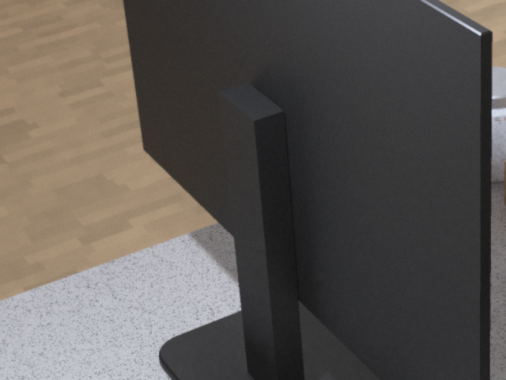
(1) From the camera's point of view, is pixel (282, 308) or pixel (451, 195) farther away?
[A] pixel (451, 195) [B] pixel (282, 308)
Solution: B
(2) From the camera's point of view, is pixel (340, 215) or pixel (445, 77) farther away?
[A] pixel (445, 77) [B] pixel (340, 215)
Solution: B
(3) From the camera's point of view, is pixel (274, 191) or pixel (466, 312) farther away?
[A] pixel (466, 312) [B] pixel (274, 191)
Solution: B
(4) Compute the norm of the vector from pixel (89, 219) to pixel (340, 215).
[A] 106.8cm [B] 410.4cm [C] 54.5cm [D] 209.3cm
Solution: D
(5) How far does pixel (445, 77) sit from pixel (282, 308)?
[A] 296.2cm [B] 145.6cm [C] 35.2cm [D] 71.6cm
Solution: C
